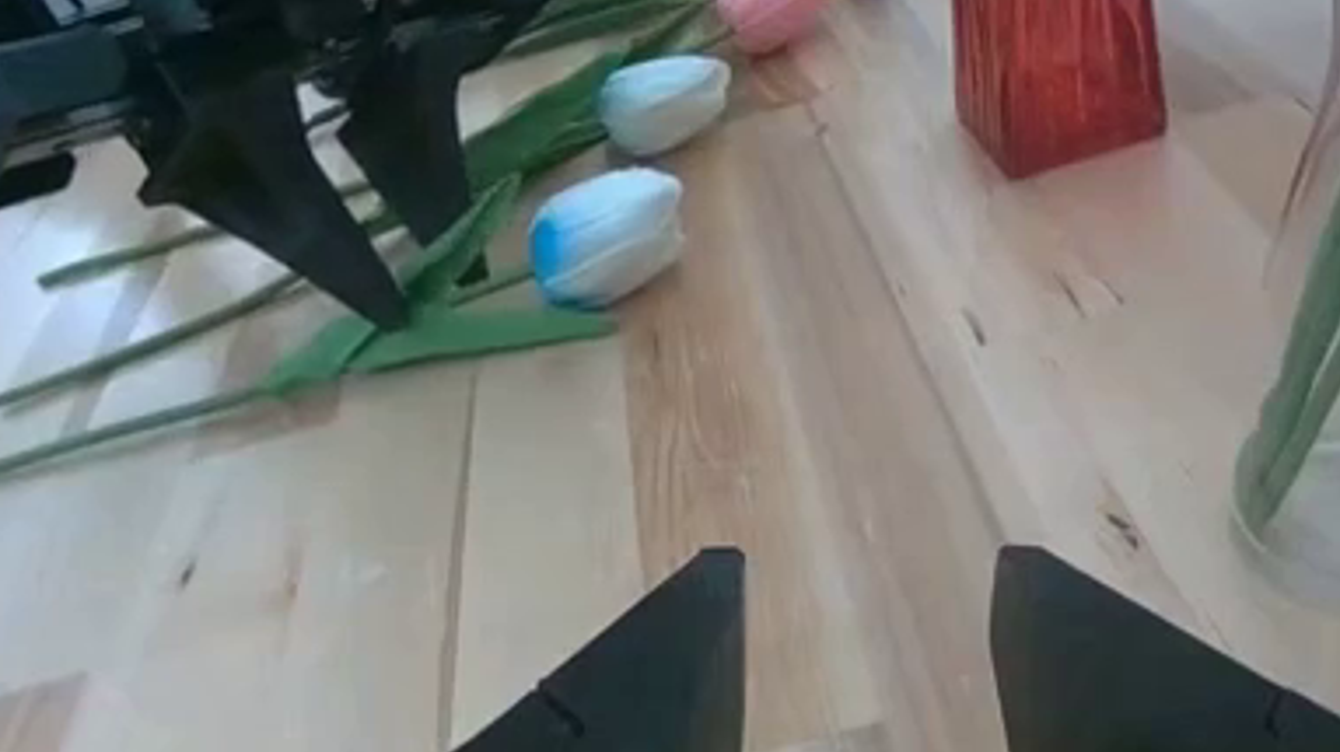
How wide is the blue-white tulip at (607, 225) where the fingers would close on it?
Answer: Somewhere near 4.5cm.
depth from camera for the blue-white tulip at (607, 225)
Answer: Depth: 33.5cm.
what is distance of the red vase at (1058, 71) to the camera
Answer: 32.9cm or so.
